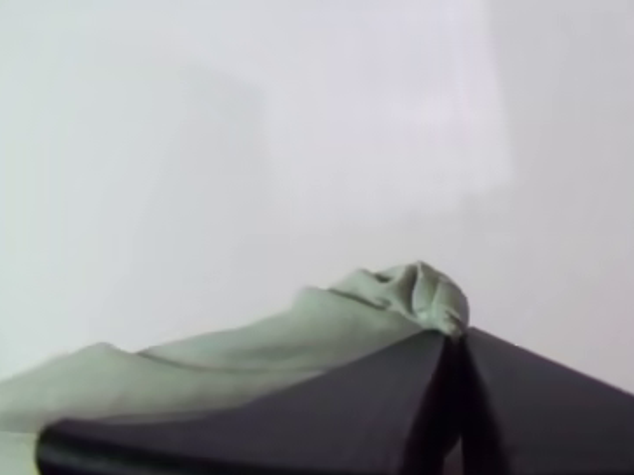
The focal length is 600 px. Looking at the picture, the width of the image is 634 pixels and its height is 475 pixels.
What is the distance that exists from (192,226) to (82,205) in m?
0.15

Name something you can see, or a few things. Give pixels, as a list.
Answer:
- t-shirt (147,381)

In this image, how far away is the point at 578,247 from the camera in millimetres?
426

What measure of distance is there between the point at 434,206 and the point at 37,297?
1.545 feet

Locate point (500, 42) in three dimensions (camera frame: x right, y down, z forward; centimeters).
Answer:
(14.0, -15.3, 43.6)

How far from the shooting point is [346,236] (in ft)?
1.63

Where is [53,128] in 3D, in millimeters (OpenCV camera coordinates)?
(-302, -113, 623)

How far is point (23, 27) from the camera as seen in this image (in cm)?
64.0

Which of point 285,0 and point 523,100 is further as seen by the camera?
point 285,0

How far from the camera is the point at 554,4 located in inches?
16.40

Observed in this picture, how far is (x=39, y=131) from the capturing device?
63.3cm

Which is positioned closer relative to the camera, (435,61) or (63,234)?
(435,61)

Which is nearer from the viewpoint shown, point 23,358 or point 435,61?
point 435,61

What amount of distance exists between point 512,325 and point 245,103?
29.7cm

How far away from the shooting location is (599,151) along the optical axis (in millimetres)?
414

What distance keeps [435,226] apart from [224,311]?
211mm

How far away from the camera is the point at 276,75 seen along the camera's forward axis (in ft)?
1.68

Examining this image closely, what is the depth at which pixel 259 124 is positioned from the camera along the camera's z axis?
521 mm
